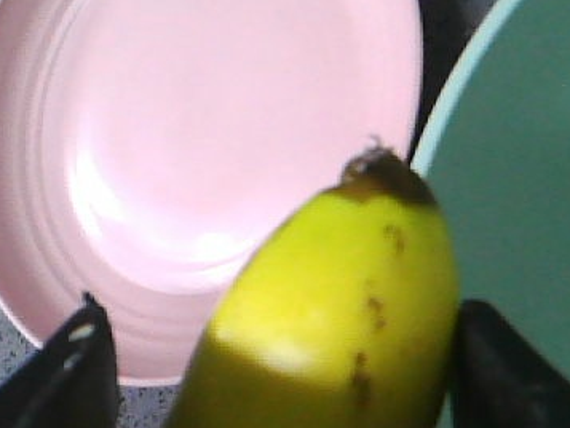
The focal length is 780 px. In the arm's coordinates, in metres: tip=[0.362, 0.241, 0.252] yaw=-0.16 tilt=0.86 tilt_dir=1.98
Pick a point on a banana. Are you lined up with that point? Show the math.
Banana: at (297, 427)
Going straight down, the gripper lands at: (279, 358)
Offset right in the image ≈ 0.013 m
Offset up in the image ≈ -0.009 m
Image right, in the arm's axes = (cos(yaw), sin(yaw)) = (cos(-0.16), sin(-0.16)) = (0.987, -0.159)
Image up, in the arm's axes = (-sin(yaw), cos(yaw)) = (0.159, 0.987)
Move = offset right * image right + offset up * image up = 0.013 * (0.987, -0.159) + (-0.009) * (0.159, 0.987) = (0.011, -0.011) m
New position = tip + move = (0.362, 0.241) + (0.011, -0.011) = (0.373, 0.230) m
Length of the move = sqrt(0.011^2 + (-0.011)^2) = 0.016 m
Lined up (within 0.02 m)? 0.016 < 0.02, so yes
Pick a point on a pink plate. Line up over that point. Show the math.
Pink plate: at (201, 35)
Going straight down, the gripper lands at: (279, 358)
Offset right in the image ≈ -0.098 m
Offset up in the image ≈ 0.128 m
Image right, in the arm's axes = (cos(yaw), sin(yaw)) = (cos(-0.16), sin(-0.16)) = (0.987, -0.159)
Image up, in the arm's axes = (-sin(yaw), cos(yaw)) = (0.159, 0.987)
Move = offset right * image right + offset up * image up = -0.098 * (0.987, -0.159) + 0.128 * (0.159, 0.987) = (-0.076, 0.142) m
New position = tip + move = (0.362, 0.241) + (-0.076, 0.142) = (0.286, 0.383) m
Length of the move = sqrt((-0.076)^2 + 0.142^2) = 0.161 m
Lined up to begin with (within 0.02 m)? 0.161 >= 0.02, so no
